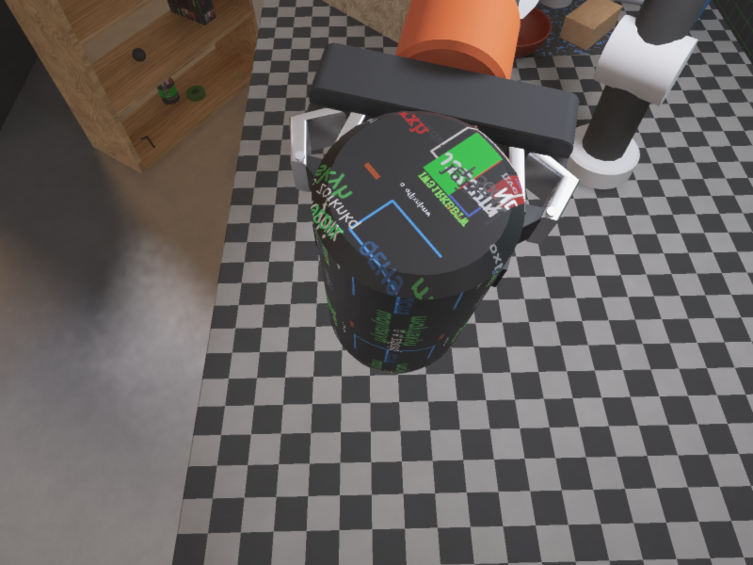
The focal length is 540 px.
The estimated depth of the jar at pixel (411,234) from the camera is 17.2 centimeters.
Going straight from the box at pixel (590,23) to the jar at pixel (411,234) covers 85.6 centimeters.
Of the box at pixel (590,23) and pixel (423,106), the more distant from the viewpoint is the box at pixel (590,23).
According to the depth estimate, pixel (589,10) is 87.2 centimeters from the camera.
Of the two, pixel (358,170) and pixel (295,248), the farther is pixel (295,248).
